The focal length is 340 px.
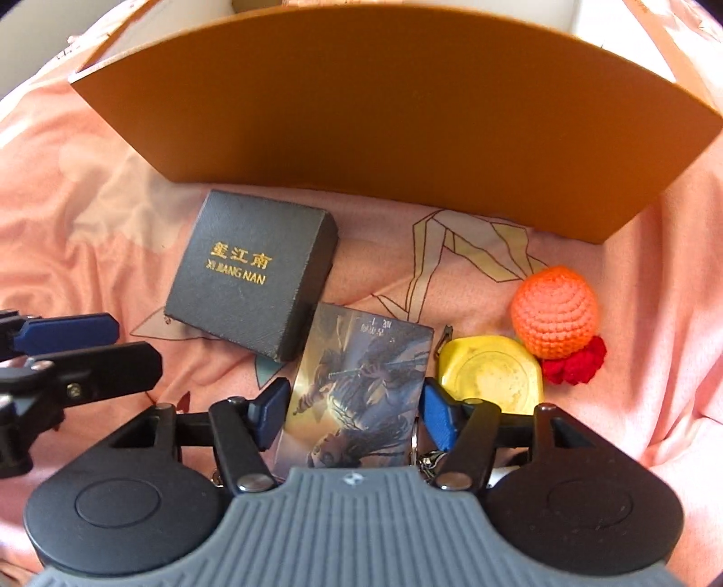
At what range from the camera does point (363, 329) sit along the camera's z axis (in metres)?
0.134

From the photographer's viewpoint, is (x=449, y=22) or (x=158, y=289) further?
(x=158, y=289)

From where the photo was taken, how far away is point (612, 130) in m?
0.082

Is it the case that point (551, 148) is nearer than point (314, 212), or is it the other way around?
point (551, 148)

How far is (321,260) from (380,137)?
0.065 meters

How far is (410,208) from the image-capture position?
17.6 centimetres

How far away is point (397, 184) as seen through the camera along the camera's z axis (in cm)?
16.2

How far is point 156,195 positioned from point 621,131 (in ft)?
0.883

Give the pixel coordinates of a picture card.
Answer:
(357, 393)

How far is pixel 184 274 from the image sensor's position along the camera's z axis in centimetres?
16.1

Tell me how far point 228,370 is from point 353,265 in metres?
0.092

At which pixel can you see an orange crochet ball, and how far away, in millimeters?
(556,311), 123 millimeters

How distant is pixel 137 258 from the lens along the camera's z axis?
0.614 feet

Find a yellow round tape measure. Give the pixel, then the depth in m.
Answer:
(490, 382), 0.140 m

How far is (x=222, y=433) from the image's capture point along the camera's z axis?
7.3cm

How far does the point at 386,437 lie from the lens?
121mm

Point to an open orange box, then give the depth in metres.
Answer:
[389, 113], 0.113 metres

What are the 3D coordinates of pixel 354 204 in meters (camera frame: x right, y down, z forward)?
(-0.001, -0.055, 0.181)

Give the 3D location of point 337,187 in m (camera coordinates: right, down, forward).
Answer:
(-0.010, -0.064, 0.178)

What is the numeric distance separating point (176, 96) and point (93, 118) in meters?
0.166

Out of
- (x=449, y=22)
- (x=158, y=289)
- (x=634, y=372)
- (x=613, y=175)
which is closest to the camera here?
(x=449, y=22)
